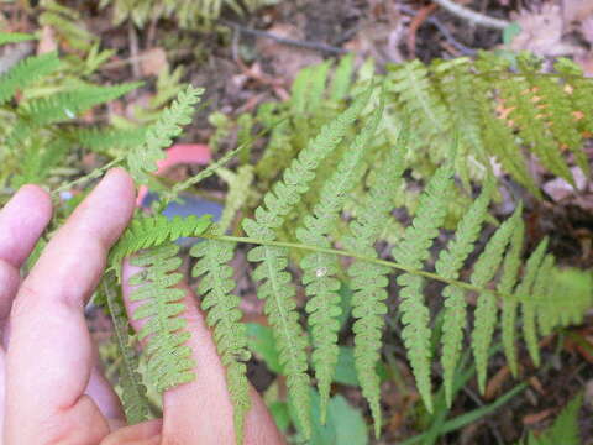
Operator: Which one is less deep in the scene, the fern stem near <363, 258> or the twig near <285, 38>?
Robot: fern stem
